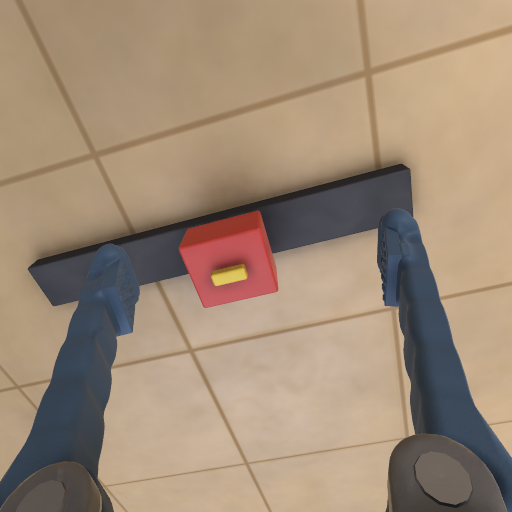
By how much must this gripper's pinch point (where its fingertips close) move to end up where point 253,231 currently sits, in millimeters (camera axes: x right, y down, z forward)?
(0, -15, 55)

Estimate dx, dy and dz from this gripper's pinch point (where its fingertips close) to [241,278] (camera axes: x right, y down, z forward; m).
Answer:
(-0.008, 0.017, 0.062)

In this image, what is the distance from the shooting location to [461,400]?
7.7 cm

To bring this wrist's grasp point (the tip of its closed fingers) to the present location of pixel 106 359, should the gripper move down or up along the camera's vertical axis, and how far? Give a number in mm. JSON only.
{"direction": "down", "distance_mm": 39}

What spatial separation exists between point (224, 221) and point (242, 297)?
0.194ft

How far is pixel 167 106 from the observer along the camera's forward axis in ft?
0.853

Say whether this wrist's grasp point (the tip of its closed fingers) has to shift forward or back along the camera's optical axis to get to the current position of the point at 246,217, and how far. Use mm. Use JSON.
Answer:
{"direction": "forward", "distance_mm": 77}

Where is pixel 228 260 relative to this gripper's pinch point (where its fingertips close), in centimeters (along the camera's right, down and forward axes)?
(-1.8, 0.4, 6.6)

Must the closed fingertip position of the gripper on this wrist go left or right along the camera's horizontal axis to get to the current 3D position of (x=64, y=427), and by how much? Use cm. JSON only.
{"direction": "left", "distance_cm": 4.6}

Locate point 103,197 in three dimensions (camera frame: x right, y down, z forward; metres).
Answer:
(-0.132, -0.050, 0.294)

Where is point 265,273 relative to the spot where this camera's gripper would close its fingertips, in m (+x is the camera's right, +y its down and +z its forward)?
(0.009, 0.014, 0.071)

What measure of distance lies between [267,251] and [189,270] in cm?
5.8

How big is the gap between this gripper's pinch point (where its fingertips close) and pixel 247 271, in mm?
71

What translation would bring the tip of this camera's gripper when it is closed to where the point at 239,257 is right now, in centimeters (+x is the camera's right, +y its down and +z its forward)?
(-1.0, 0.2, 6.5)

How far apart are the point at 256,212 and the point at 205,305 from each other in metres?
0.081

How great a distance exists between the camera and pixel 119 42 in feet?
0.788

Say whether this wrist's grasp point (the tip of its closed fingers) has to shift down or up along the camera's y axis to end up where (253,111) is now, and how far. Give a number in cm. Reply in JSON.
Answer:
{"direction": "up", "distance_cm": 10.9}

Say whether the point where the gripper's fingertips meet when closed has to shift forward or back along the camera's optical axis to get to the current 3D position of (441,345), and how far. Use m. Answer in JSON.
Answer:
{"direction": "back", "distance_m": 0.084}

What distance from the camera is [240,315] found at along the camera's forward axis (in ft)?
1.163

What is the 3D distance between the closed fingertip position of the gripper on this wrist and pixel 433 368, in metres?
0.106
